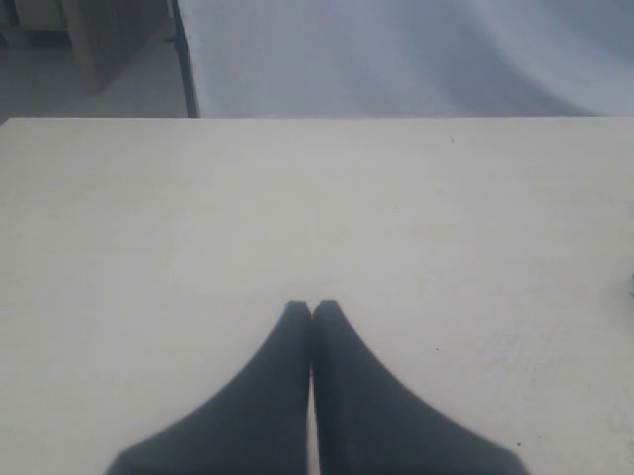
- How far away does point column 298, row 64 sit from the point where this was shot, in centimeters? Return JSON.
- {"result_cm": 79.3}
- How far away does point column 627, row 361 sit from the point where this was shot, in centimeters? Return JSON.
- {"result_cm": 33.1}
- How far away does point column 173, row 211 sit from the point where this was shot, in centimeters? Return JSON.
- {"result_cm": 47.6}
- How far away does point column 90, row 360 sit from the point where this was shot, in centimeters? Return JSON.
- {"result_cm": 33.3}
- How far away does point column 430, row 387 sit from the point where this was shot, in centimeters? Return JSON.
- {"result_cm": 31.4}
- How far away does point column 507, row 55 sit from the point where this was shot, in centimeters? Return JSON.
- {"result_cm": 77.5}
